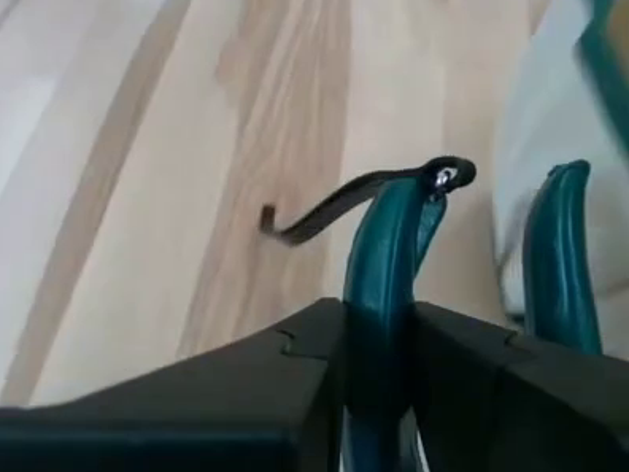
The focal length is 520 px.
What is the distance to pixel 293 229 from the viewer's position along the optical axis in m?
0.206

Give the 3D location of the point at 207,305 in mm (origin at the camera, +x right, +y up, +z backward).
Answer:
(-39, -26, -190)

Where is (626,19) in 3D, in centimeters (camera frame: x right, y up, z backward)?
(7.1, 4.9, -11.5)

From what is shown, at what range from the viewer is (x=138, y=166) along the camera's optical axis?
21.6cm

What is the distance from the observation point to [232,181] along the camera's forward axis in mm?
215

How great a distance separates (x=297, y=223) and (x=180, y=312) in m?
0.056

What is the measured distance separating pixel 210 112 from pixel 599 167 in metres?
0.163

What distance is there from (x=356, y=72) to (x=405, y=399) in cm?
19.2

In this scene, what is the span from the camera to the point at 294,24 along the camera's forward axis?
260 mm

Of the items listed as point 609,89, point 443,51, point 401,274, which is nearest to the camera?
point 401,274

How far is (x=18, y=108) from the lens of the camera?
0.227 metres

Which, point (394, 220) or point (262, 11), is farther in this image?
point (262, 11)

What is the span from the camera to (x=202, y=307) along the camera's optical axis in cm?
18.9

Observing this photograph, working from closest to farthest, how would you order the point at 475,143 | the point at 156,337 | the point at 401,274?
the point at 401,274 → the point at 156,337 → the point at 475,143

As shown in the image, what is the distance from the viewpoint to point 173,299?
0.191 meters

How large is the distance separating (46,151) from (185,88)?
0.213ft

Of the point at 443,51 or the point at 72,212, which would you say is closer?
the point at 72,212

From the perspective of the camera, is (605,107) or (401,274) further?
(605,107)

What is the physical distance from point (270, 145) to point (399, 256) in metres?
0.141

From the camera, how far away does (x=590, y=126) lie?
4.97 inches

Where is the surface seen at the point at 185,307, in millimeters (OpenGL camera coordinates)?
(-47, -26, -189)

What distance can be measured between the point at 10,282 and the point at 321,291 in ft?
0.375

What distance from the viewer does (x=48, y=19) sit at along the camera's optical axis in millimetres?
253
